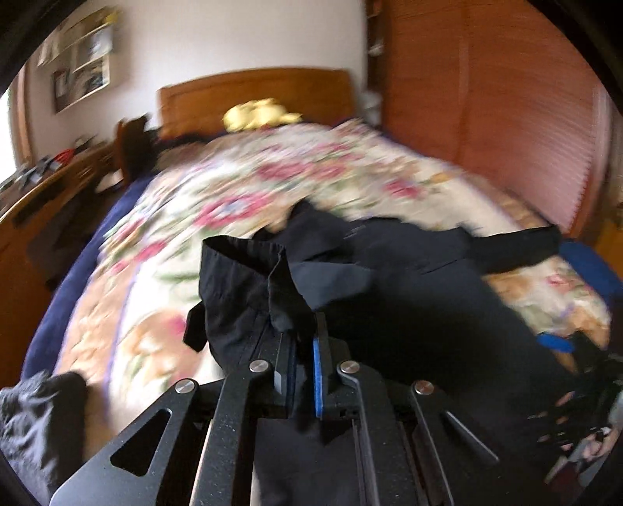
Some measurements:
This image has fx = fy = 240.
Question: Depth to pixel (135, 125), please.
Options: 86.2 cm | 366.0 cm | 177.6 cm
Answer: 86.2 cm

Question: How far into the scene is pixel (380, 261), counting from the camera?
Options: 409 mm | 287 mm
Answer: 409 mm

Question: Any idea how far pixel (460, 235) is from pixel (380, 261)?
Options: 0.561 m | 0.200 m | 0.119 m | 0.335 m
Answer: 0.200 m

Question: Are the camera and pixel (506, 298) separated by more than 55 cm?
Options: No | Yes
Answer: No

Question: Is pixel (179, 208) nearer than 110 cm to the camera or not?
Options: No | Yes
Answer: Yes

